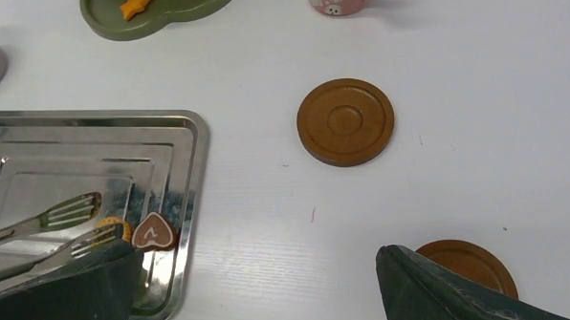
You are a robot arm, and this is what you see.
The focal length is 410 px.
L/R of the brown heart sweet at (152, 237) w.r.t. gripper = Left
L/R of the brown coaster at (346, 110) w.r.t. gripper = Right
L/R of the orange cookie at (107, 221) w.r.t. gripper = Left
the brown heart sweet at (152, 237) forward separation from the fingertips along the gripper's pointing direction = 17.7 cm
the orange cookie at (107, 221) depth along approach from the fingertips = 20.1 cm
the brown coaster at (346, 110) camera depth = 47.4 cm
